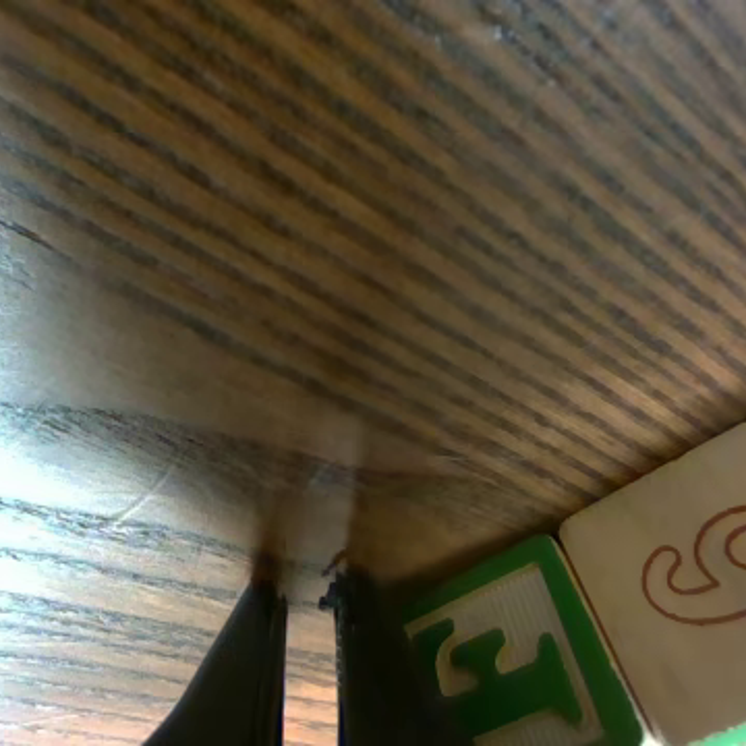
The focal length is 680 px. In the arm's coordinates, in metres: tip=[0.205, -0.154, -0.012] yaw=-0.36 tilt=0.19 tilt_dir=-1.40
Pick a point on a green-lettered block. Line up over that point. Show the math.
Green-lettered block: pixel (510, 653)
Spot straight below the gripper: (297, 603)
Offset right in the image: about 0.025 m
Offset up in the image: about 0.006 m, after correcting for the viewing angle (in raw pixels, the point is below the landing spot)
Image right, in the arm's axes = (cos(yaw), sin(yaw)) = (cos(-0.36), sin(-0.36)) = (0.936, -0.352)
Image up, in the arm's axes = (-sin(yaw), cos(yaw)) = (0.352, 0.936)
Move = offset right * image right + offset up * image up = 0.025 * (0.936, -0.352) + 0.006 * (0.352, 0.936) = (0.026, -0.003) m
Goal = tip + move = (0.205, -0.154) + (0.026, -0.003) = (0.231, -0.157) m
Distance to move = sqrt(0.026^2 + (-0.003)^2) = 0.026 m
Lined up to begin with (within 0.02 m)? 0.026 >= 0.02, so no
